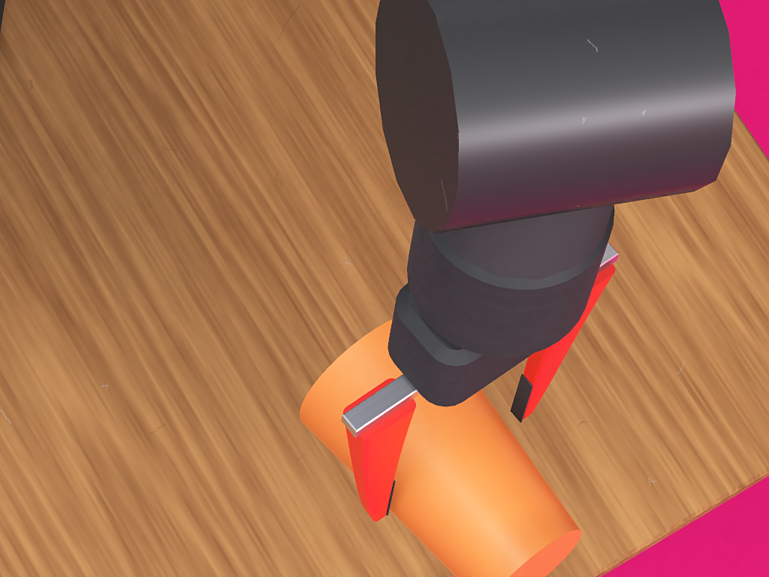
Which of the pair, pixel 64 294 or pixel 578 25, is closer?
pixel 578 25

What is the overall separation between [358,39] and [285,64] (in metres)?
0.041

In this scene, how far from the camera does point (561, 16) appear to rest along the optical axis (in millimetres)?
662

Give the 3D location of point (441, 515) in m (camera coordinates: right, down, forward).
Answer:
(0.023, 0.091, 0.924)

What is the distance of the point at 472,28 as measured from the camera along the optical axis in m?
0.655

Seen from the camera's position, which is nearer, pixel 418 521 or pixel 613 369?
pixel 418 521

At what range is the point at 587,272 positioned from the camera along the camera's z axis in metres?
0.757

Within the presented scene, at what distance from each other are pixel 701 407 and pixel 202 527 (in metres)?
0.257

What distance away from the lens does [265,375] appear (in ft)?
3.603

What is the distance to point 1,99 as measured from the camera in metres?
1.122

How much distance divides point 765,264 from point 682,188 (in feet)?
1.583

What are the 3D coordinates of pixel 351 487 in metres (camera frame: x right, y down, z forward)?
(-0.016, 0.094, 1.087)

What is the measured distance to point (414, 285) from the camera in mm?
790

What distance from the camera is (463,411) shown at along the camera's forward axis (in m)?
0.934

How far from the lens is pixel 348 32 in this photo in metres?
1.172

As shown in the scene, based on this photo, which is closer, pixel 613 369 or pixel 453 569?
pixel 453 569

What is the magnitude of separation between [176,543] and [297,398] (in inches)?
3.64

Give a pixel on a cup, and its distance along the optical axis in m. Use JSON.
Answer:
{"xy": [452, 473], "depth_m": 0.923}
